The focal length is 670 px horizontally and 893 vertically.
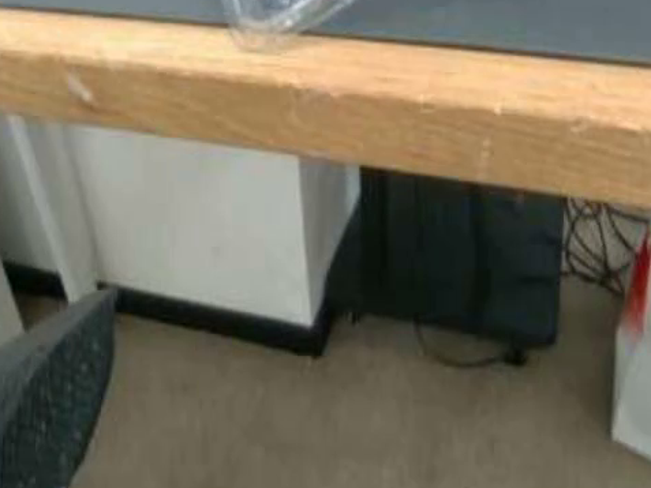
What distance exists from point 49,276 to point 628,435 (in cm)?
111.9

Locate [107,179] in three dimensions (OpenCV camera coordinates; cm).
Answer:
(-40.3, -8.8, 124.1)

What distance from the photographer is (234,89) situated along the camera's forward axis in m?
0.240

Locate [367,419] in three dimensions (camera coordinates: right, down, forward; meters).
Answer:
(0.076, 0.233, 1.156)

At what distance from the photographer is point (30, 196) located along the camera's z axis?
1.303 meters

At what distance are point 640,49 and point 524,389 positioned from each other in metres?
1.002

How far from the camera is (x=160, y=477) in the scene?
1.119 meters

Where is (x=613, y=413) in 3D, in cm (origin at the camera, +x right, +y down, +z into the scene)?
(48.5, 21.6, 109.6)

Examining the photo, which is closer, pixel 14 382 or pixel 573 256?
pixel 14 382

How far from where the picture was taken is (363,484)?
3.521ft

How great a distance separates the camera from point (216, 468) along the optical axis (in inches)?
44.08

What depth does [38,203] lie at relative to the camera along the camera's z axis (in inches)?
46.77

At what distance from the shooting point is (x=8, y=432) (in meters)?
0.085

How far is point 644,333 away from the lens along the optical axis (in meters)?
0.980

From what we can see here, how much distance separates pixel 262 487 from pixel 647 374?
623mm

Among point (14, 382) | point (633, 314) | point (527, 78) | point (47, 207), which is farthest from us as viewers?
point (47, 207)

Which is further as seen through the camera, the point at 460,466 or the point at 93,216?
the point at 93,216

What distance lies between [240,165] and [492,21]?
897 mm

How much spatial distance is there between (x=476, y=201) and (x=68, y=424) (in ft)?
4.456

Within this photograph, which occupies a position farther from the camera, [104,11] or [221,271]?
[221,271]

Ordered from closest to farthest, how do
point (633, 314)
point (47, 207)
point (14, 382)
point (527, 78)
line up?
1. point (14, 382)
2. point (527, 78)
3. point (633, 314)
4. point (47, 207)

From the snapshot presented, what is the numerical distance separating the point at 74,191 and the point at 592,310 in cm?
100.6

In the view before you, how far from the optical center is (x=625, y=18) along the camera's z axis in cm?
24.5
